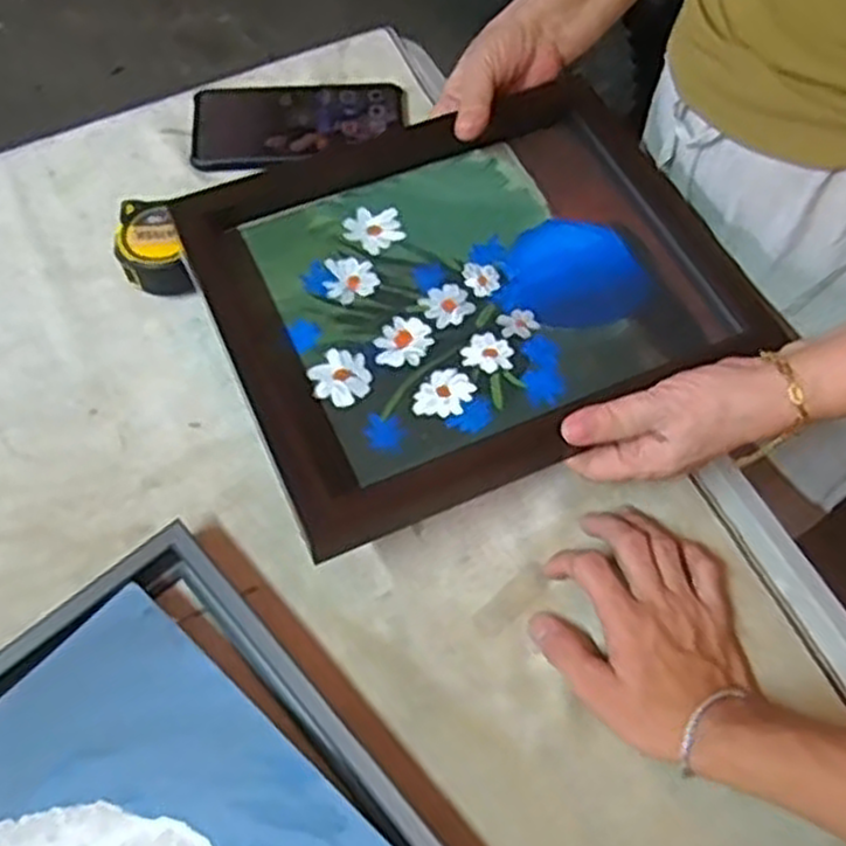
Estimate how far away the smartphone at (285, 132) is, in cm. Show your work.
Opposite edges: (192, 130), (406, 121)
Actual size parallel to the image plane ~ 16.9 cm
Apparent size = sqrt((406 - 192)**2 + (130 - 121)**2) = 214 px
Focal length ~ 880 px
Distance = focal length * actual size / apparent size = 880 * 16.9 / 214 = 69.5 cm
